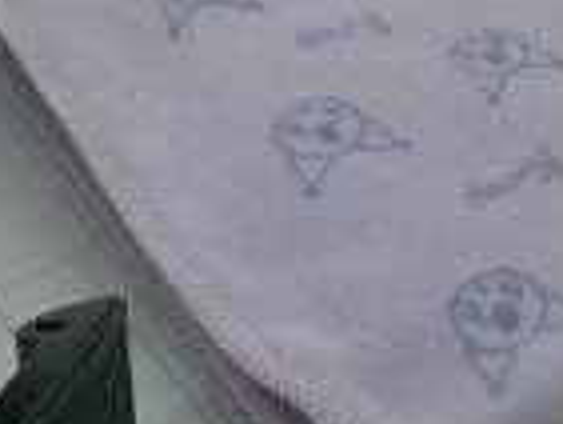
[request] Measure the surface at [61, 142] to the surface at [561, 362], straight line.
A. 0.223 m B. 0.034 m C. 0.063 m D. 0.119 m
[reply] D
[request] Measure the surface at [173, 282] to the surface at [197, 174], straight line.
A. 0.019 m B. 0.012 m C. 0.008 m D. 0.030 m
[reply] D
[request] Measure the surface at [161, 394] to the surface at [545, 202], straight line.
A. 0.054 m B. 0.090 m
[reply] B
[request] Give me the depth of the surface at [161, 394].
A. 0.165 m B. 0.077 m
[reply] A
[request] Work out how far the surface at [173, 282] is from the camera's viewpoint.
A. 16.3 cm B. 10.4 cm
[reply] A
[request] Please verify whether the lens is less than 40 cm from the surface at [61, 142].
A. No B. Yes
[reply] B
